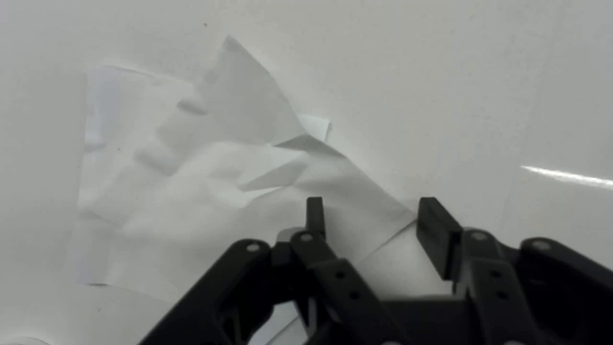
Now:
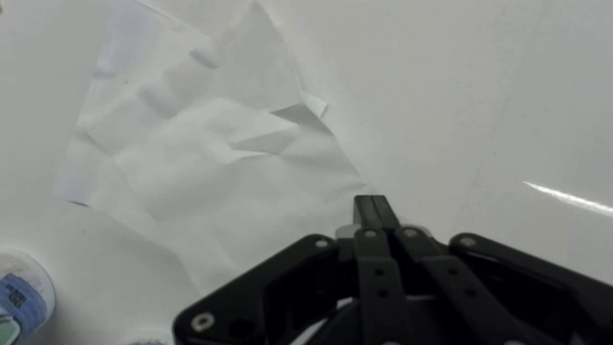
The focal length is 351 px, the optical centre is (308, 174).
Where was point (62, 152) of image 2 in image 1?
[69, 234]
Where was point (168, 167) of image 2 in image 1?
[181, 225]
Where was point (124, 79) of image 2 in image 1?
[115, 146]
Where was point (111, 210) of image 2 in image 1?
[132, 282]
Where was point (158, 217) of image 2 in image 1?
[181, 278]
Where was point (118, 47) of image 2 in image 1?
[102, 115]
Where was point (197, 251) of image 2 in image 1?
hidden
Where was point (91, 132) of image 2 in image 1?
[94, 208]
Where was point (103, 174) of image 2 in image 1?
[115, 247]
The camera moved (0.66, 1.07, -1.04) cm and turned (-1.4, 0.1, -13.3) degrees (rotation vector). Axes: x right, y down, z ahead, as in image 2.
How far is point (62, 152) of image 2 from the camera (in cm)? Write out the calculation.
In image 1: (69, 234)
Lens distortion: small
Without the rotation = (69, 234) rotated by (1.4, -0.1, 13.3) degrees = (62, 169)
Parallax in y = 169 - 152 = 17 px
Pixels from centre = 169 - 174 = -5 px
Depth = (focal length * move down - pixels from centre * move ahead) / parallax = (351 * 1.07 - (-5) * (-1.04)) / 17 = (375.57 - 5.2) / 17 = 370.37 / 17 = 21.8 cm
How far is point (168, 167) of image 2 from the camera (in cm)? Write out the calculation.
In image 1: (181, 225)
Lens distortion: small
Without the rotation = (181, 225) rotated by (1.4, -0.1, 13.3) degrees = (173, 186)
Parallax in y = 186 - 167 = 19 px
Pixels from centre = 186 - 174 = 12 px
Depth = (focal length * move down - pixels from centre * move ahead) / parallax = (351 * 1.07 - 12 * (-1.04)) / 19 = (375.57 - (-12.48)) / 19 = 388.05 / 19 = 20.4 cm
